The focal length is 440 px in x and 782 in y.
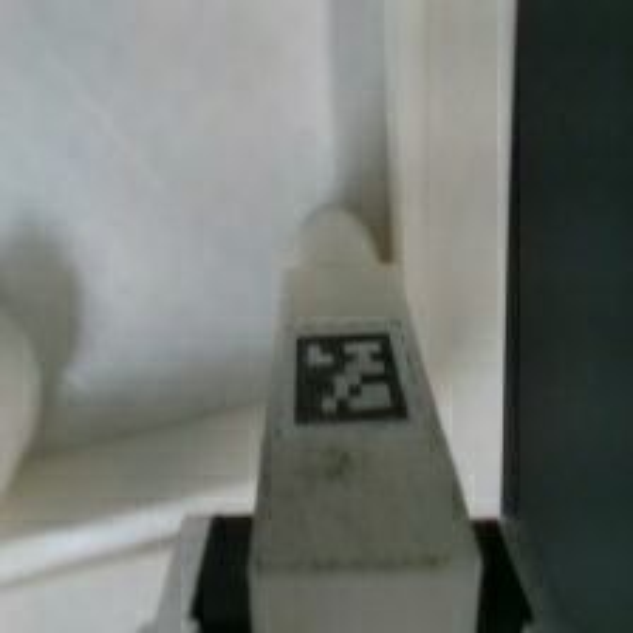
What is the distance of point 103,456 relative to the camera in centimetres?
15.7

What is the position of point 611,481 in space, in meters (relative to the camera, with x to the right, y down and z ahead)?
(0.113, 0.037, 0.173)

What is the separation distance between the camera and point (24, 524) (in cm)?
14.4

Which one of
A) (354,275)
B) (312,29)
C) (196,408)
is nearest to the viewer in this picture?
(354,275)

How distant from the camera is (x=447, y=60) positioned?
10.9 cm

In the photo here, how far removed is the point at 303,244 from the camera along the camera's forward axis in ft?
0.45

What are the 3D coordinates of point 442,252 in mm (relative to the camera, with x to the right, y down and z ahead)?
(33, -9, 121)

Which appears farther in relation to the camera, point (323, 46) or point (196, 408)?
point (196, 408)

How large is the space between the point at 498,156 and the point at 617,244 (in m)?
0.07

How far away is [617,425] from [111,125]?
0.18 m

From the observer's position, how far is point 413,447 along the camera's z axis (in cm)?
7.2

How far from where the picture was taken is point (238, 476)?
139 millimetres

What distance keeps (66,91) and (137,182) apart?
0.93 inches

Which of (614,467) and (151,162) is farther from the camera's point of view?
(614,467)

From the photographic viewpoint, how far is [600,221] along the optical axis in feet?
0.49

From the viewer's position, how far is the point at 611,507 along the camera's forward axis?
17.6 cm

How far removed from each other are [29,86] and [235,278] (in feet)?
0.22

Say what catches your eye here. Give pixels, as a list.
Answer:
- leg [346,397]
